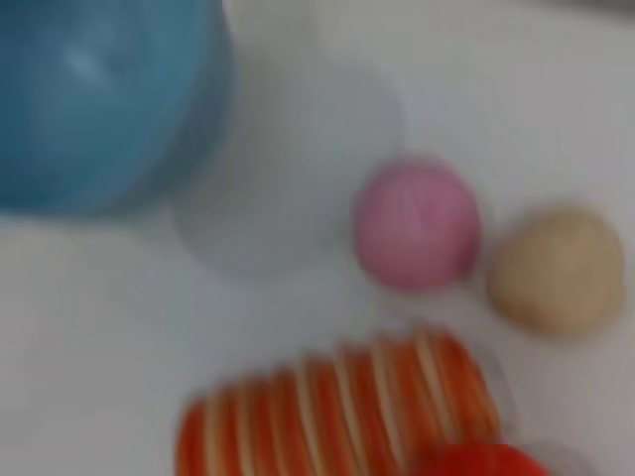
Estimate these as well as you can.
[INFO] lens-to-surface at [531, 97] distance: 422mm
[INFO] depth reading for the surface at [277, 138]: 462mm
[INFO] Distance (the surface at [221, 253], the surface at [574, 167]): 249mm
